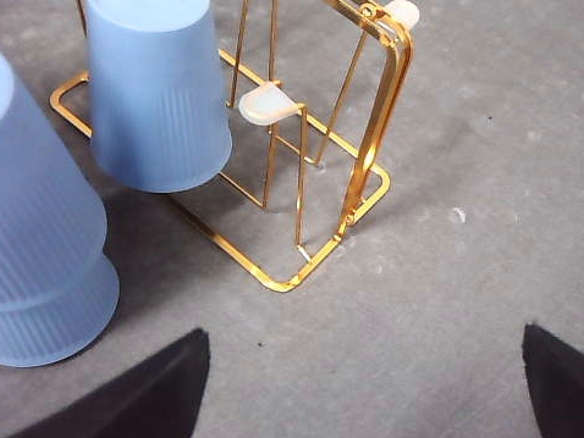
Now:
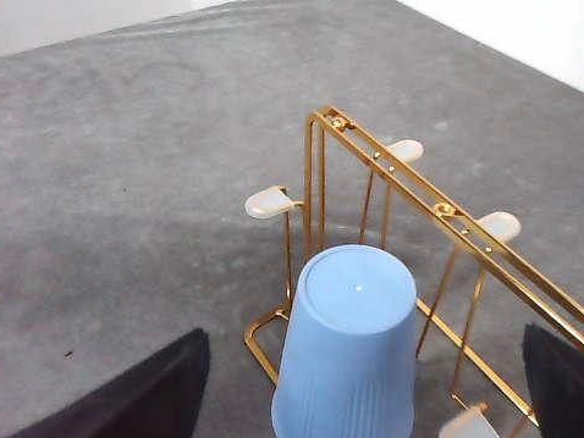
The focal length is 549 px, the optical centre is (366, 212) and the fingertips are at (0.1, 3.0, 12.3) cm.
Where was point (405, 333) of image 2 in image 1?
[203, 36]
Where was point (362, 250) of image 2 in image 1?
out of view
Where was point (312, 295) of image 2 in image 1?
[102, 2]
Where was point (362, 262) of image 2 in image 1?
out of view
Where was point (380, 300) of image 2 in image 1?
[175, 5]
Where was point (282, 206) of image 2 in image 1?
out of view
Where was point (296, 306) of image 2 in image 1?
[88, 14]
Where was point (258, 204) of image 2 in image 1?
out of view
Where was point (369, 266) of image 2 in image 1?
out of view
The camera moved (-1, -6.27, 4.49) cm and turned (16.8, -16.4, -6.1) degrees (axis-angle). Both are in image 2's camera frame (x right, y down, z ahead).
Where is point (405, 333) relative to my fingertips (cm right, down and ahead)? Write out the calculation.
Same point in image 1: (203, 36)
Lens distortion: small
Corrected for the turn = (203, 36) rotated by (-16.8, 16.4, 6.1) degrees = (379, 200)
Shift in y = 200 - 333 = -133 px
Pixels from centre = 200 - 212 = -12 px
Depth = (focal length * move down - pixels from centre * move ahead) / shift = (549 * (-6.27) - (-12) * 4.49) / (-133) = (-3442.23 - (-53.88)) / (-133) = -3388.35 / (-133) = 25.5 cm
Right of the camera = (x - centre x) * depth / focal length = (405 - 366) * 25.5 / 549 = 1.8 cm
Down from the camera = (y - centre y) * depth / focal length = (333 - 212) * 25.5 / 549 = 5.6 cm
From the fingertips = (right, down, depth) - fingertips = (1.8, 5.6, 25.5) - (0.1, 3.0, 12.3) = (1.7, 2.6, 13.2) cm
Between the fingers? no
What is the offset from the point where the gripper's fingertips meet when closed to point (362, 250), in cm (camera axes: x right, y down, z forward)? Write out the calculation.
Same point in image 1: out of view, so can't triangulate
Depth ≈ 28.2 cm
Right of the camera = (x - centre x) * depth / focal length = (362 - 366) * 28.2 / 549 = -0.2 cm
Down from the camera = (y - centre y) * depth / focal length = (250 - 212) * 28.2 / 549 = 2.0 cm
From the fingertips = (right, down, depth) - fingertips = (-0.2, 2.0, 28.2) - (0.1, 3.0, 12.3) = (-0.3, -1.0, 15.9) cm
Between the fingers? no
